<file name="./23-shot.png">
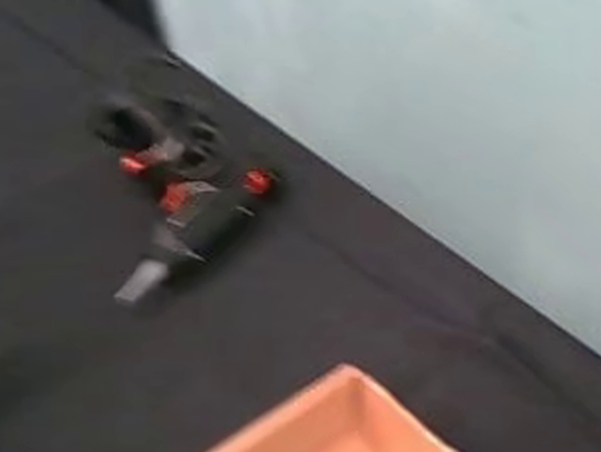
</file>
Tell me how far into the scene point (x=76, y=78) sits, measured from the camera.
Approximately 57.0 cm
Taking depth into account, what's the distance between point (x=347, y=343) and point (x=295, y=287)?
Approximately 4.7 cm
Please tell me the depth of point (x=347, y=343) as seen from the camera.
Approximately 38.5 cm
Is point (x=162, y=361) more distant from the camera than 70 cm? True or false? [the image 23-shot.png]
False
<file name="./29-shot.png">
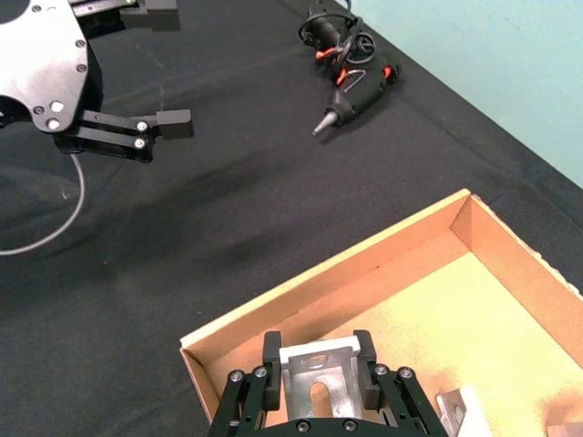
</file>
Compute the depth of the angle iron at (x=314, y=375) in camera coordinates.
Approximately 15.6 cm
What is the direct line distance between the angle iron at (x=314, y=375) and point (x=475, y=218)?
Approximately 15.7 cm
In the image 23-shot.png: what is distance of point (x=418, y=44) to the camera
Approximately 78.9 cm
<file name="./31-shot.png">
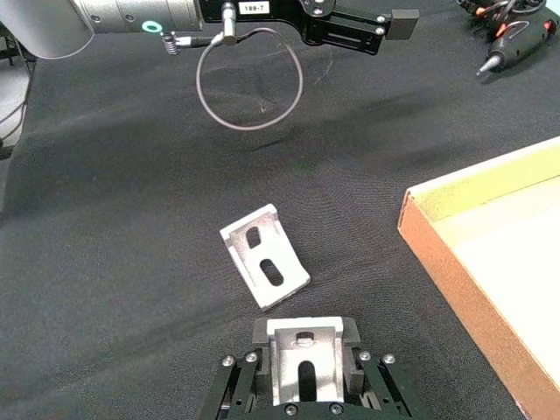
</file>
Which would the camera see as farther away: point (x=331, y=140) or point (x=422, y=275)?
Point (x=331, y=140)
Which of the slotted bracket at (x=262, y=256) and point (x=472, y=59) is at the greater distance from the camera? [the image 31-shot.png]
Point (x=472, y=59)
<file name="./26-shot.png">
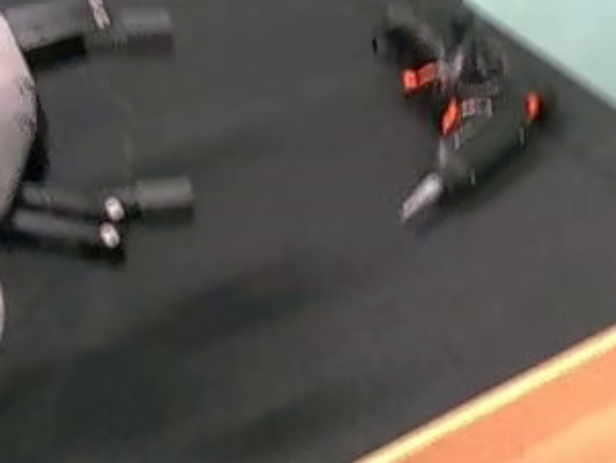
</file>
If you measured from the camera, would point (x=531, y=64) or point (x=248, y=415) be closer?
Point (x=248, y=415)
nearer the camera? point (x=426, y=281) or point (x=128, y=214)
Point (x=128, y=214)
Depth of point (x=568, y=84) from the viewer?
Approximately 46.7 cm
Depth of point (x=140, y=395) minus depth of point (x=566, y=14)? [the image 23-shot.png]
Approximately -25.9 cm
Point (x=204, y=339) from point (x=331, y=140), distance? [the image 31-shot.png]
Approximately 18.8 cm
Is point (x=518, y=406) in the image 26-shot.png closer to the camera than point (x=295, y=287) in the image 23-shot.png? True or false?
True
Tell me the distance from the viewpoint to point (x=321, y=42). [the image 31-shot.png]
Approximately 24.0 cm
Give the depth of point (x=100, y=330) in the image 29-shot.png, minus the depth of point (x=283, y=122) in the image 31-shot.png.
-9.1 cm
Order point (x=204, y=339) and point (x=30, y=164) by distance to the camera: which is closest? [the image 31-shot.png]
Point (x=204, y=339)
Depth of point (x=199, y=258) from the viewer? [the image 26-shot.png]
Approximately 38.6 cm
